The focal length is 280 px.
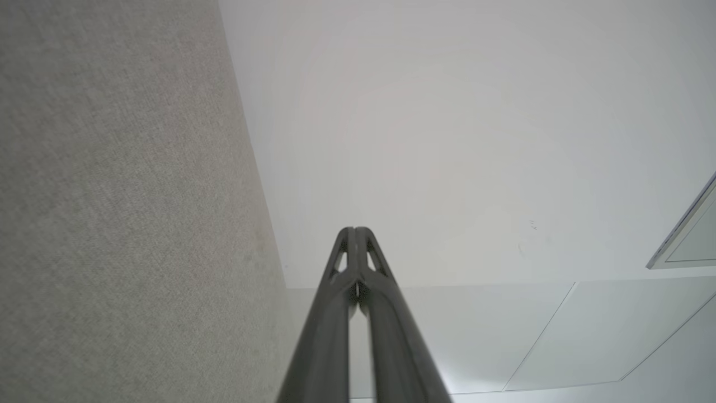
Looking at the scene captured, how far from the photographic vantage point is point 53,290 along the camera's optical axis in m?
0.124

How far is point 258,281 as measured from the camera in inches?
14.85

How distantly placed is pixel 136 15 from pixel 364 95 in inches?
15.33

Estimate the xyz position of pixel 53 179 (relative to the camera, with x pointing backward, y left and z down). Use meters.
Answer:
(-0.125, 0.144, -0.005)

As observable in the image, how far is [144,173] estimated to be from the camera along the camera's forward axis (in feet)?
0.587

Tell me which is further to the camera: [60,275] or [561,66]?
[561,66]

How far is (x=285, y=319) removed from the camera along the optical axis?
1.714 ft

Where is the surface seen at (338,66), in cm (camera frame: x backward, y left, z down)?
(-49.9, 3.2, -22.6)

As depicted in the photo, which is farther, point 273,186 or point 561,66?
point 273,186

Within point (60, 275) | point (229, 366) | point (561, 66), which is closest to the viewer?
point (60, 275)

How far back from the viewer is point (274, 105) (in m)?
0.545

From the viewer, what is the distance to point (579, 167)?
1.808 ft

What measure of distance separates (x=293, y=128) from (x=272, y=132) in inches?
1.84

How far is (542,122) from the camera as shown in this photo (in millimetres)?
510

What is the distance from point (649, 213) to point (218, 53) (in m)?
0.912

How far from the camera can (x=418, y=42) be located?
47.0 cm

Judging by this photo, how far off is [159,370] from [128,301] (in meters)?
0.065

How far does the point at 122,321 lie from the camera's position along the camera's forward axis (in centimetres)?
16.2

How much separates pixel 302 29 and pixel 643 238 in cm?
92.0

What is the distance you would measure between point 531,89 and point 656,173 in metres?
0.359

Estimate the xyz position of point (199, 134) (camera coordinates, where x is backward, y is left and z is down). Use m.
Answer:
(-0.245, 0.139, -0.051)

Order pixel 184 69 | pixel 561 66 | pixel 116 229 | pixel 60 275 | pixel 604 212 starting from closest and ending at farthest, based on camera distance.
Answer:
pixel 60 275
pixel 116 229
pixel 184 69
pixel 561 66
pixel 604 212
